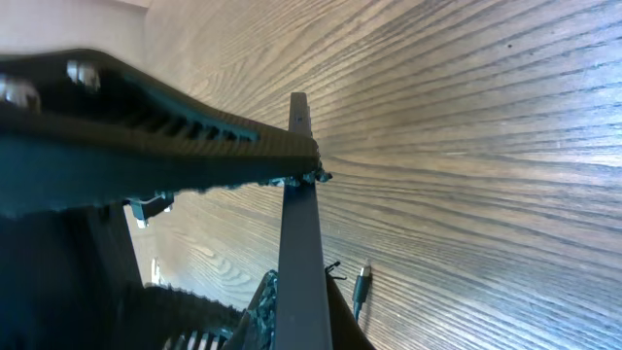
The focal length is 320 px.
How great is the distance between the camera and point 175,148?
65mm

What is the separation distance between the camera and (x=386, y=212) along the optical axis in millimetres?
234

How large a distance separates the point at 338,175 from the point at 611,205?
0.171 meters

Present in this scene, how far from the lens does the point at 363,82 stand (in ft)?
0.794

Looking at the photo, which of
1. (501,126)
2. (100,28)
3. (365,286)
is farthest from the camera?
(100,28)

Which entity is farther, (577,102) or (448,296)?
(448,296)

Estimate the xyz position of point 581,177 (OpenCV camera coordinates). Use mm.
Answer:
(127, 2, 144)

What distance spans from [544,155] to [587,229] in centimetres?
3.9

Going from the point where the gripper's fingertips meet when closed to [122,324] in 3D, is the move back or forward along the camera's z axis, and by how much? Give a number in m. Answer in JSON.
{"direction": "forward", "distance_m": 0.028}

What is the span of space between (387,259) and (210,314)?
144 millimetres

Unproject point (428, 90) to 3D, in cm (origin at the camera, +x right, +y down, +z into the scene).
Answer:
(7.7, -5.3, 20.1)

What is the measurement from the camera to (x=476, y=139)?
0.590ft

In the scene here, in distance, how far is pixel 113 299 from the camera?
4.66 inches

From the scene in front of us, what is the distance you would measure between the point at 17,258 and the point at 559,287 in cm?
21.4

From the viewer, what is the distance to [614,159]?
0.136m

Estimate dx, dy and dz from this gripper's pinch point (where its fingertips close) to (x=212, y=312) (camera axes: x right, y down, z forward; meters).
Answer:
(-0.040, 0.024, 0.038)

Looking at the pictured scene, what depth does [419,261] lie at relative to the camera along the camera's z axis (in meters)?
0.215

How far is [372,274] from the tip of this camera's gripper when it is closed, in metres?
0.168

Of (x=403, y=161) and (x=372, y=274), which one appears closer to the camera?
(x=403, y=161)

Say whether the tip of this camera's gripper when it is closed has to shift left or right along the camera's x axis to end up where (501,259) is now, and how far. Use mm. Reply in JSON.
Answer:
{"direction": "right", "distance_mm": 107}

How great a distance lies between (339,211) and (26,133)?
0.237 meters

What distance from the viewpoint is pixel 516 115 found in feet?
0.535

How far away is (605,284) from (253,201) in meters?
0.327

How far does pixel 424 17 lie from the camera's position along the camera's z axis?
0.655 ft

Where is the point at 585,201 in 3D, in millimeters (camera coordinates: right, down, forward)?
(128, 13, 144)

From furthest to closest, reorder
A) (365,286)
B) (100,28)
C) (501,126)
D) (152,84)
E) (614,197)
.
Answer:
(100,28) → (365,286) → (501,126) → (614,197) → (152,84)

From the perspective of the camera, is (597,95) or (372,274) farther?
(372,274)
